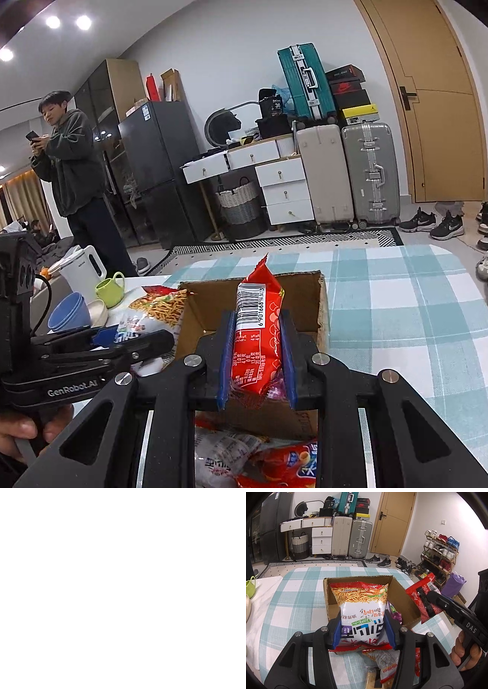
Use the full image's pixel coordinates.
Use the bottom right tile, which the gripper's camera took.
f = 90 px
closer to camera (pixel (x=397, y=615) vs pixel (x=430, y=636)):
pixel (x=430, y=636)
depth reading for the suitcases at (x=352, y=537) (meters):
1.627
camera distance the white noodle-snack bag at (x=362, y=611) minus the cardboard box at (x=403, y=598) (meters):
-0.186
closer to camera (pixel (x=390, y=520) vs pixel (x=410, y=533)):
pixel (x=390, y=520)
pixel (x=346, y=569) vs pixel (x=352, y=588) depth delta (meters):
0.458
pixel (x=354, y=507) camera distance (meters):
1.298
